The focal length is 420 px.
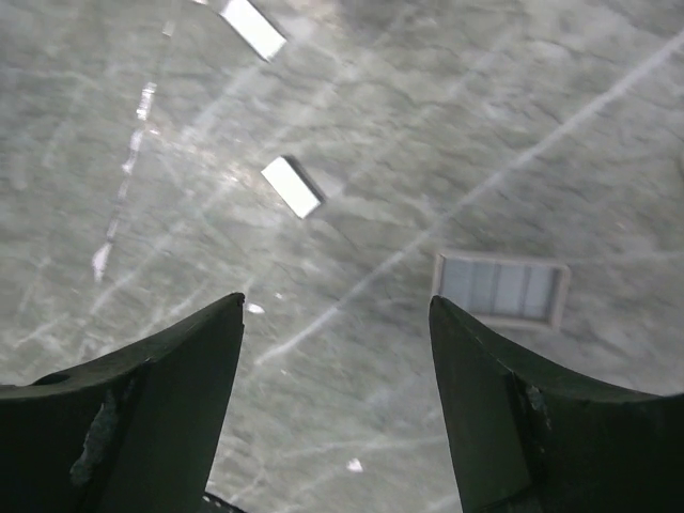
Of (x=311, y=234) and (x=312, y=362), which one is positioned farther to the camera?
(x=312, y=362)

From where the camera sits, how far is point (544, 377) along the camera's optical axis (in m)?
0.08

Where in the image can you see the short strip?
(291,187)

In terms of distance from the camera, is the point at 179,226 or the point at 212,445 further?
the point at 179,226

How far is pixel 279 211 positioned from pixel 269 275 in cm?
3.3

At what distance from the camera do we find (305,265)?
0.668 ft

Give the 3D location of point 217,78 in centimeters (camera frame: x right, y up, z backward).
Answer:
(-5.8, 7.7, -18.4)

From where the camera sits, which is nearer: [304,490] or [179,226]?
[179,226]

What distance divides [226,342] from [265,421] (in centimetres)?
12.6

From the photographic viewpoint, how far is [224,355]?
0.13 metres

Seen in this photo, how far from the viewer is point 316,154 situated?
187 mm

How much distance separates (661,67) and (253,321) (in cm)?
20.6

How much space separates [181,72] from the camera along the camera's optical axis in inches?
7.30

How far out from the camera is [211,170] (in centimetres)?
19.7

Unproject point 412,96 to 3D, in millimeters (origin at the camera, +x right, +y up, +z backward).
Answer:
(26, 65, -173)

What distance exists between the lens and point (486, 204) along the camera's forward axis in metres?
0.18

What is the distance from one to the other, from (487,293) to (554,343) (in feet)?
0.13

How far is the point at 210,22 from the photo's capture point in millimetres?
177

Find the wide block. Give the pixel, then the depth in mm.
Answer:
[501, 290], 191 mm
